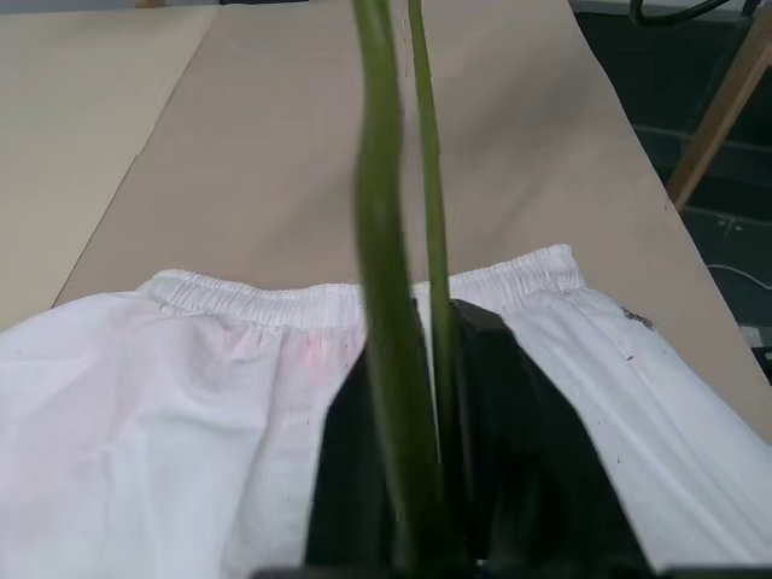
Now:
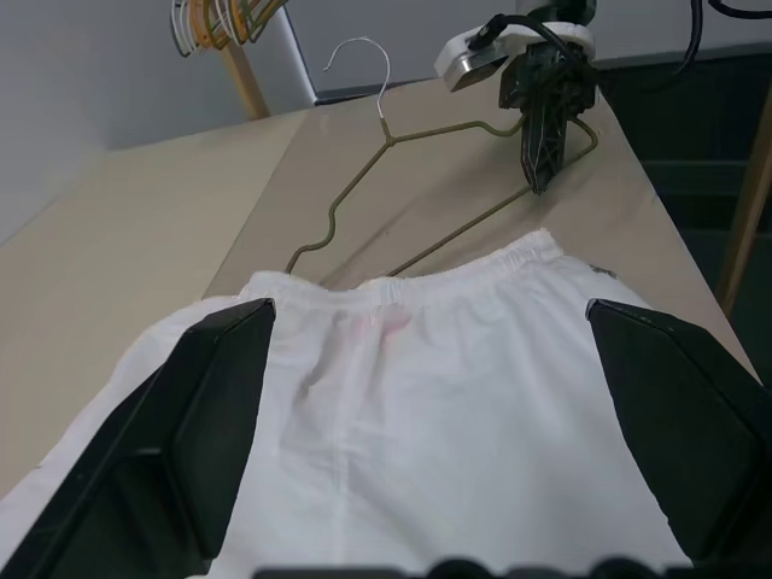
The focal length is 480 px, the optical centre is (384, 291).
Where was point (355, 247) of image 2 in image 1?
[295, 223]
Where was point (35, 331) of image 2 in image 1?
out of view
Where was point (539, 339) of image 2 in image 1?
hidden
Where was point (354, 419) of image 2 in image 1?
hidden
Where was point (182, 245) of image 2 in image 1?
[38, 182]
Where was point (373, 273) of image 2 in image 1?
[322, 267]
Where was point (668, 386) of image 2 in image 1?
on the gripper
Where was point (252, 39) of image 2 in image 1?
out of view
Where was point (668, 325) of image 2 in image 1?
on the gripper
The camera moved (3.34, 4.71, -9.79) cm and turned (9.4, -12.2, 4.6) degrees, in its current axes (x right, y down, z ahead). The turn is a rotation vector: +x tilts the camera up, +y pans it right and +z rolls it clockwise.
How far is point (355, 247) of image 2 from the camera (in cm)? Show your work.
Same point in image 1: (295, 223)
Lens distortion: small
Without the rotation = (295, 223) rotated by (-9.4, 12.2, -4.6) degrees = (397, 306)
Disparity in y = 306 - 247 = 59 px
Pixels from centre = 306 - 291 = 15 px
Depth = (focal length * move down - pixels from centre * move ahead) / disparity = (480 * 4.71 - 15 * (-9.79)) / 59 = (2260.8 - (-146.85)) / 59 = 2407.65 / 59 = 40.8 cm
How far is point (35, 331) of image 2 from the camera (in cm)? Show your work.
Same point in image 1: out of view, so can't triangulate
Depth ~ 44.7 cm
